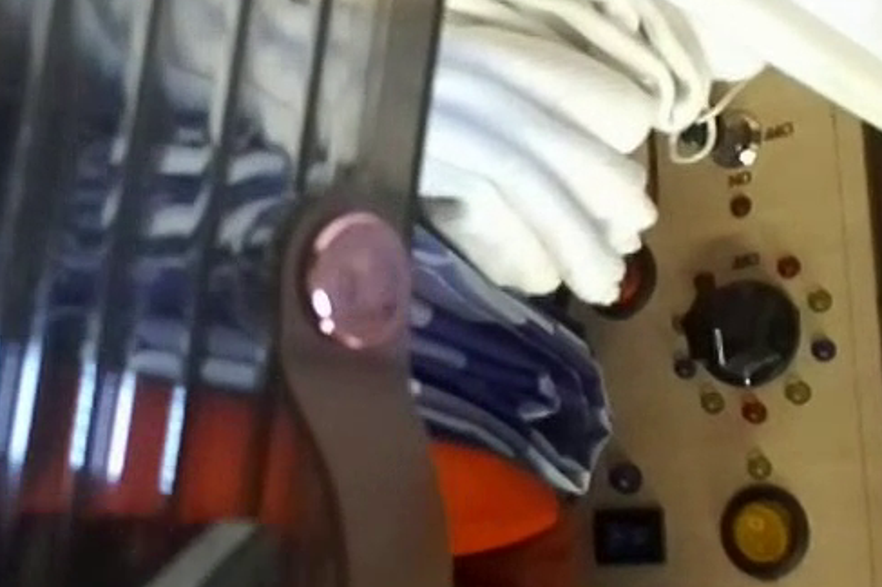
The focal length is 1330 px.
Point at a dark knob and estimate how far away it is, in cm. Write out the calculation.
Position in the image: (745, 312)
Edges: (685, 333), (799, 333)
Size in pixels = 799 − 685 = 114 px
Real size ≈ 2.9 cm
Depth = focal length × real size / size in pixels = 1330 × 2.9 / 114 = 33.8 cm
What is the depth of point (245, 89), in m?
0.156
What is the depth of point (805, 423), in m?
0.332
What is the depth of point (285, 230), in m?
0.158
